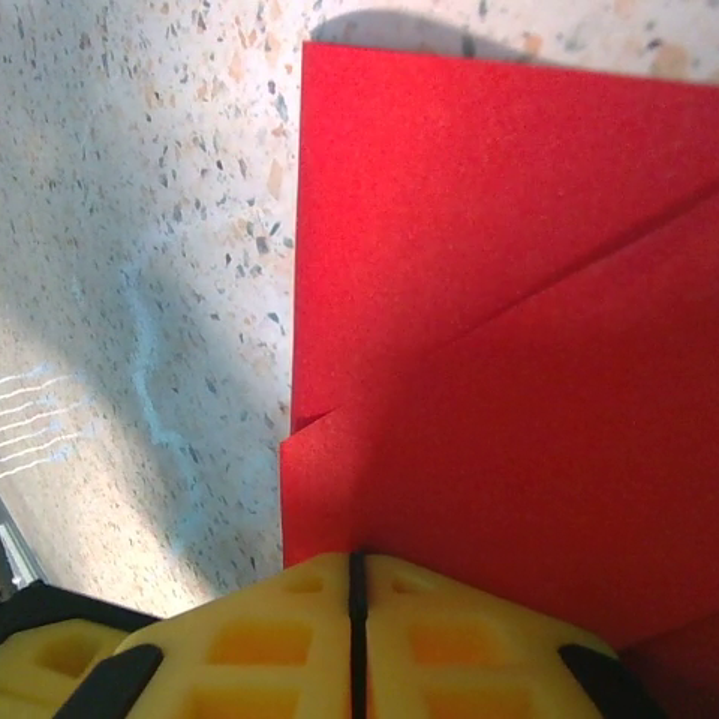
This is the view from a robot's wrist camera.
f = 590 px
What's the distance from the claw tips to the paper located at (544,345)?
Around 55mm to the paper located at (544,345).
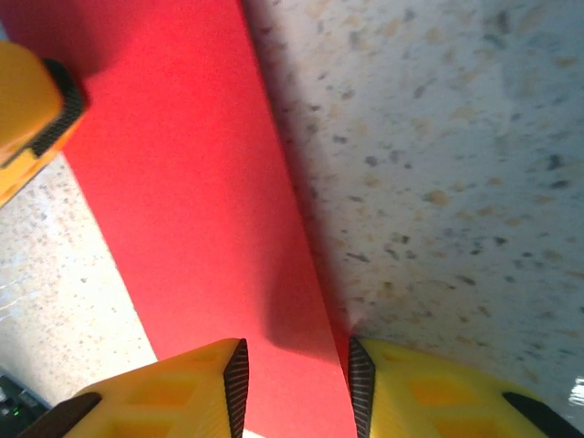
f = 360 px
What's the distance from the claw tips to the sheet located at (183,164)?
Around 60mm to the sheet located at (183,164).
